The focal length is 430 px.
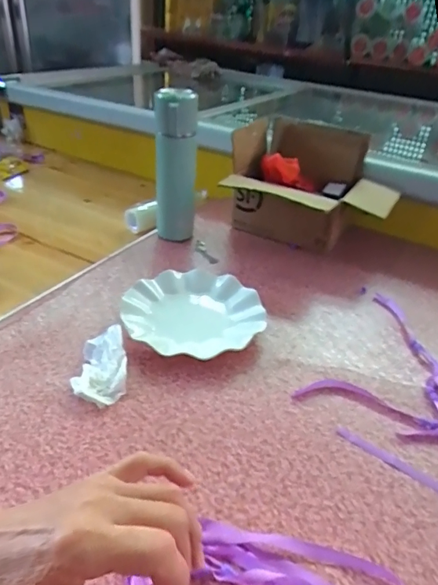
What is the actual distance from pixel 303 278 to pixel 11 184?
0.800 metres

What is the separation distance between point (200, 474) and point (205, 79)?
4.492 feet

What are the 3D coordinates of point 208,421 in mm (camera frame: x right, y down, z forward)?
(-11, 134, 451)

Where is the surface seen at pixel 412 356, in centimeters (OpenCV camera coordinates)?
(24.7, 8.2, 55.0)

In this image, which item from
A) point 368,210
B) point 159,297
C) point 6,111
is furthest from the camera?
point 6,111

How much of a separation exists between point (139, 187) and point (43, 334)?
580 millimetres

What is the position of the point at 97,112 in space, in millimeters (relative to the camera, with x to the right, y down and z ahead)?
(-301, -444, 1065)

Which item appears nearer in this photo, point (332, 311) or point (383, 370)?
point (383, 370)

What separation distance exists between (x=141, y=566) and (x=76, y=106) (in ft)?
3.707

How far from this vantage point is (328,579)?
33.3 cm

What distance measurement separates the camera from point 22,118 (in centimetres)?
118.8

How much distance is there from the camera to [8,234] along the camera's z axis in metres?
0.801

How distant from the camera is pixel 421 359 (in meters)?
0.547

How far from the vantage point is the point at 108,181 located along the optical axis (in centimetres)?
107.3

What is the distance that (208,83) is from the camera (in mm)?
1481

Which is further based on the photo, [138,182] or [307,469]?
[138,182]

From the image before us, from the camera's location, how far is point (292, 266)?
71.4 cm

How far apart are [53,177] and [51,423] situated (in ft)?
2.744

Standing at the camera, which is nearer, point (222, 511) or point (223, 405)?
point (222, 511)

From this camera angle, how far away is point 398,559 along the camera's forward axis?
0.350 meters

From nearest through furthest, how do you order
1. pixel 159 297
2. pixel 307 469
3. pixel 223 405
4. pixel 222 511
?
pixel 222 511, pixel 307 469, pixel 223 405, pixel 159 297

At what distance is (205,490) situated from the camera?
1.271ft

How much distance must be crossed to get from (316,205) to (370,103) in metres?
1.377
